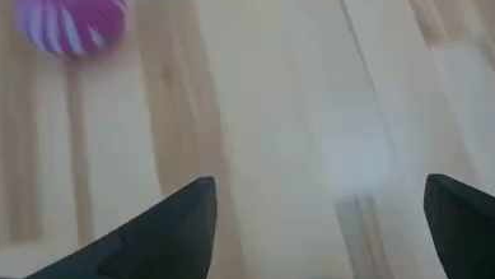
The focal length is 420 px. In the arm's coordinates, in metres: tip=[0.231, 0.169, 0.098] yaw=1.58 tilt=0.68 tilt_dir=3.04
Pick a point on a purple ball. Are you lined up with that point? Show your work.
Purple ball: at (70, 1)
Going straight down, the gripper lands at: (282, 223)
Error right in the picture ≈ -0.111 m
Error up in the picture ≈ 0.106 m
Picture right, in the arm's axes = (cos(yaw), sin(yaw)) = (cos(1.58), sin(1.58)) = (-0.009, 1.000)
Picture up, in the arm's axes = (-sin(yaw), cos(yaw)) = (-1.000, -0.009)
Move = error right · picture right + error up · picture up = -0.111 · (-0.009, 1.000) + 0.106 · (-1.000, -0.009) = (-0.105, -0.112) m
Goal = tip + move = (0.231, 0.169) + (-0.105, -0.112) = (0.126, 0.057) m
Length of the move = √((-0.105)² + (-0.112)²) = 0.154 m
Lined up (within 0.02 m)? 0.154 ≥ 0.02, so no
